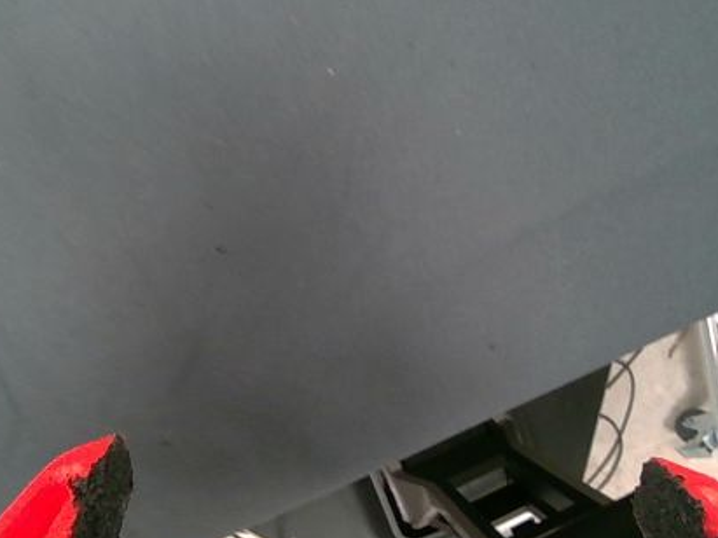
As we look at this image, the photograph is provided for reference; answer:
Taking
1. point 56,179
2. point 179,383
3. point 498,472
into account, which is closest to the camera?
point 56,179

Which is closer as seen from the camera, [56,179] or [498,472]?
[56,179]

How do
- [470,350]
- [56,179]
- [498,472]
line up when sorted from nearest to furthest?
[56,179], [470,350], [498,472]

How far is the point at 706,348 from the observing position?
3.833 ft

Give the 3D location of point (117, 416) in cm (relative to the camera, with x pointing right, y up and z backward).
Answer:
(-6.8, -4.2, -18.7)

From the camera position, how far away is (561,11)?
19.6 cm

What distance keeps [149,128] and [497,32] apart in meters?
0.098

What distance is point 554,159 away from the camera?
0.205 meters

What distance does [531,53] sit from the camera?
0.644ft

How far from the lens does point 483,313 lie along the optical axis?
211mm

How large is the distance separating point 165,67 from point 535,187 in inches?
4.33

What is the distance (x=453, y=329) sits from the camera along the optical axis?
0.209m

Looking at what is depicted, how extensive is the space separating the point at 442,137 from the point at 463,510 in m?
0.537

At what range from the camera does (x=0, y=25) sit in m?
0.158

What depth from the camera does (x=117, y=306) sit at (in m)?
0.180

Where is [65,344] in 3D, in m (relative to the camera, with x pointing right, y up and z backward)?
(-0.079, -0.021, -0.178)

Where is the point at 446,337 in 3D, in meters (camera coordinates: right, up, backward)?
(0.027, -0.021, -0.209)

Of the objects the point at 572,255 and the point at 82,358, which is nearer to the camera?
the point at 82,358

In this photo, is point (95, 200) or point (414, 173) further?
point (414, 173)

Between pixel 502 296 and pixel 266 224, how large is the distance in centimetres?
7.6

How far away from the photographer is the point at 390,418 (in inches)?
8.28

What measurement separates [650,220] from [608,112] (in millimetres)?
38
